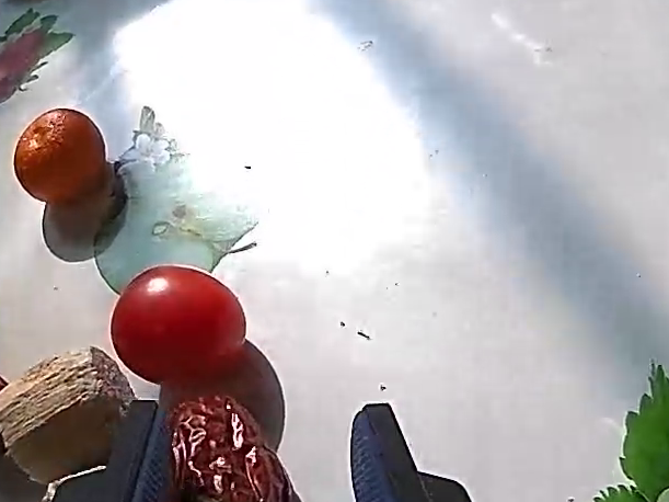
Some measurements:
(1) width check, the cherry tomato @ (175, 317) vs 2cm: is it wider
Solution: Yes
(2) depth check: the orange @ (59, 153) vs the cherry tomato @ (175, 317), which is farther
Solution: That would be the orange.
